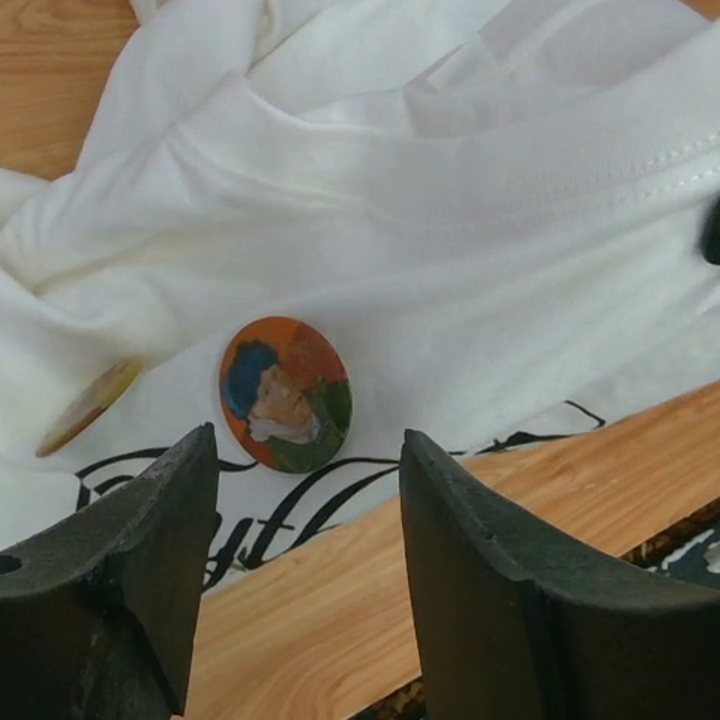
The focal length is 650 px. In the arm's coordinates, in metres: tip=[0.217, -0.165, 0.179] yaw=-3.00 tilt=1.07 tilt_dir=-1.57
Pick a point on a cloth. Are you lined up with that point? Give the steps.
Cloth: pixel (420, 173)
Where the gripper would land if lowered vertically: (284, 445)
Error right in the picture: about 0.026 m
Error up in the picture: about 0.066 m
Picture right, in the arm's axes = (cos(yaw), sin(yaw)) = (cos(-3.00), sin(-3.00)) = (-0.990, -0.141)
Picture up, in the arm's axes = (-sin(yaw), cos(yaw)) = (0.141, -0.990)
Move = error right * picture right + error up * picture up = 0.026 * (-0.990, -0.141) + 0.066 * (0.141, -0.990) = (-0.016, -0.069) m
New position = tip + move = (0.217, -0.165) + (-0.016, -0.069) = (0.201, -0.234) m
Length of the move = sqrt((-0.016)^2 + (-0.069)^2) = 0.071 m
Lined up (within 0.02 m)? 0.071 >= 0.02, so no
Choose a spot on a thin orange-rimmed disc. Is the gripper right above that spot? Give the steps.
Thin orange-rimmed disc: pixel (105, 389)
Where the gripper would land if lowered vertically: (284, 445)
Error right in the picture: about -0.049 m
Error up in the picture: about 0.018 m
Picture right, in the arm's axes = (cos(yaw), sin(yaw)) = (cos(-3.00), sin(-3.00)) = (-0.990, -0.141)
Picture up, in the arm's axes = (-sin(yaw), cos(yaw)) = (0.141, -0.990)
Move = error right * picture right + error up * picture up = -0.049 * (-0.990, -0.141) + 0.018 * (0.141, -0.990) = (0.051, -0.011) m
New position = tip + move = (0.217, -0.165) + (0.051, -0.011) = (0.268, -0.176) m
Length of the move = sqrt(0.051^2 + (-0.011)^2) = 0.052 m
Lined up (within 0.02 m)? 0.052 >= 0.02, so no
